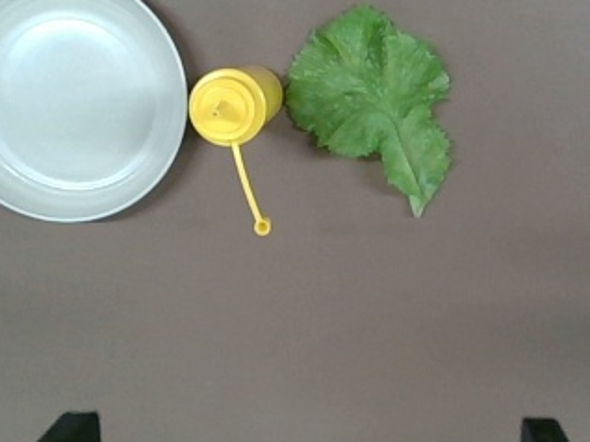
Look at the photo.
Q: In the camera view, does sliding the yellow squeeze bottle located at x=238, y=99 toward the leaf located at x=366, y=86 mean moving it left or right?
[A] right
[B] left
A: [A] right
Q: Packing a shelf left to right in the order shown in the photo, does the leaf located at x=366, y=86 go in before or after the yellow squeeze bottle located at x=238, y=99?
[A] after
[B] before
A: [A] after
